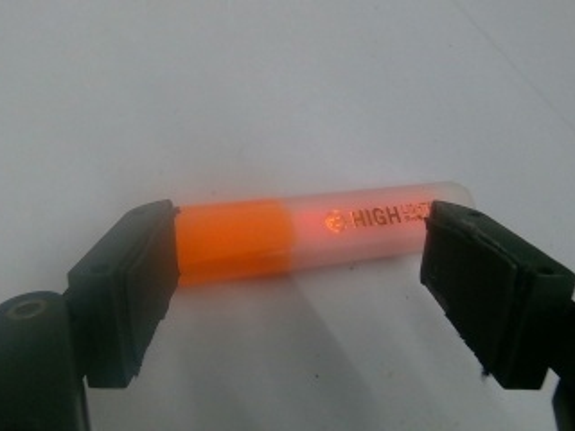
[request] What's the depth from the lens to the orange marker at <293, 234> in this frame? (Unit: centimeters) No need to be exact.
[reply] 12 centimetres
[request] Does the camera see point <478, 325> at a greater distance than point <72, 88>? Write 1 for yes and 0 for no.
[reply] 0
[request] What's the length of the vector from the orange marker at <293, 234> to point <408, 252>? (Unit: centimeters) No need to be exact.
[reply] 5 centimetres
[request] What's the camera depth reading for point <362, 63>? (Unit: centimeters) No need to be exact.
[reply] 18 centimetres
